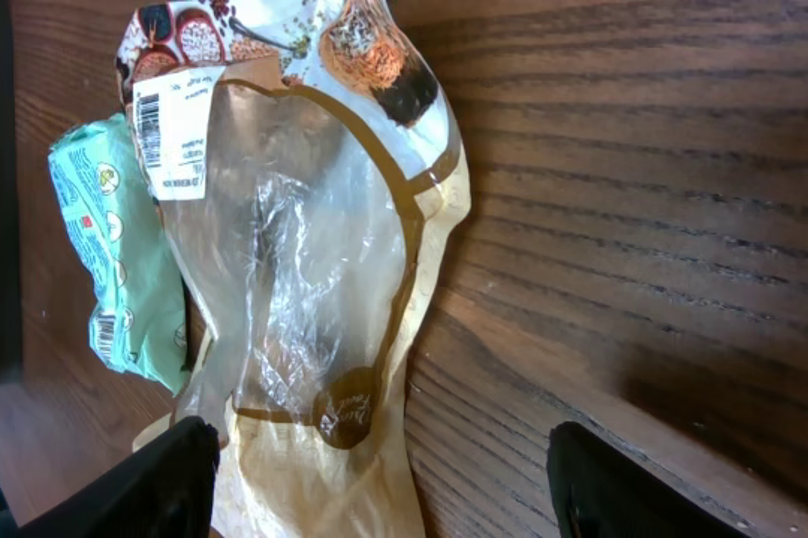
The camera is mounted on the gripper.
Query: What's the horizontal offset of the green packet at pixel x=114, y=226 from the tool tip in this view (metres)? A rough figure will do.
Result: Something like 0.11 m to the left.
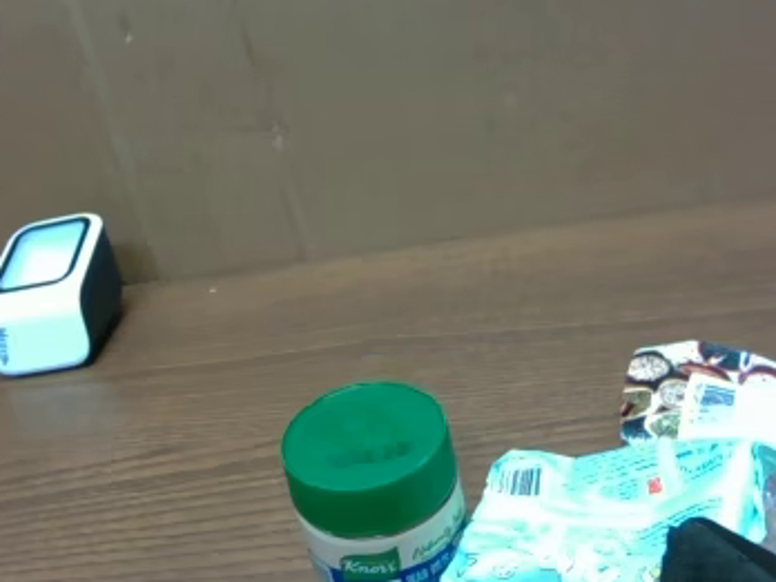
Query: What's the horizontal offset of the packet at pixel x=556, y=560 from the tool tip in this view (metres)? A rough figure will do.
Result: Something like 0.08 m to the right.
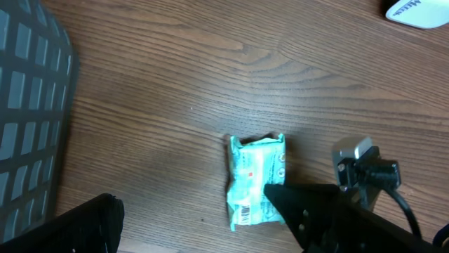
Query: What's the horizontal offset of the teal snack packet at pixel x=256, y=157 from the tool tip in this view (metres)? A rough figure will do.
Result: Something like 0.04 m to the right.
